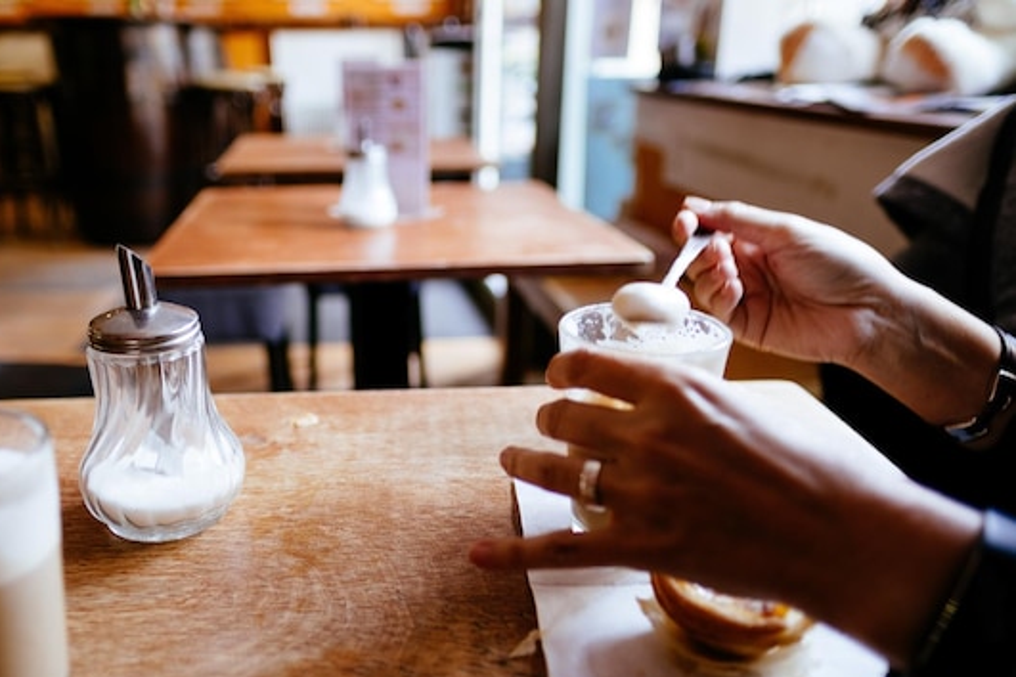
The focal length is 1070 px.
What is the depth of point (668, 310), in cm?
56.1
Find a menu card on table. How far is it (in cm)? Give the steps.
Position in the image: (391, 125)
Opposite edges: (370, 62), (423, 215)
Size in the image = √((423 − 370)² + (215 − 62)²) = 162 px
Real size ≈ 21.3 cm
Distance from the camera = focal length × real size / size in the image = 1070 × 21.3 / 162 = 140.7 cm
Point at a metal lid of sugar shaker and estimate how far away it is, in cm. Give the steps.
Position in the image: (142, 316)
Opposite edges: (117, 245), (173, 347)
Size in the image = √((173 − 117)² + (347 − 245)²) = 116 px
Real size ≈ 5.8 cm
Distance from the camera = focal length × real size / size in the image = 1070 × 5.8 / 116 = 53.5 cm
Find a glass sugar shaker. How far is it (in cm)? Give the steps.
Position in the image: (154, 421)
Opposite edges: (127, 249), (169, 540)
Size in the image = √((169 − 127)² + (540 − 249)²) = 294 px
Real size ≈ 15.8 cm
Distance from the camera = focal length × real size / size in the image = 1070 × 15.8 / 294 = 57.5 cm
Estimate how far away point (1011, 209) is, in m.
0.962
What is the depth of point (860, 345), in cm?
71.5
